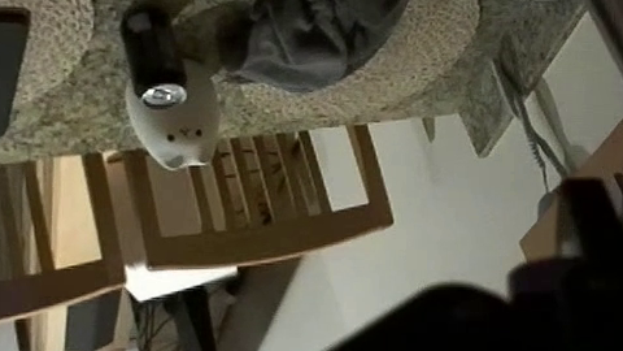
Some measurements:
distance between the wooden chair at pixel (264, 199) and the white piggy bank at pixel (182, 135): 0.54 meters
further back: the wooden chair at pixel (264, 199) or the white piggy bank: The wooden chair
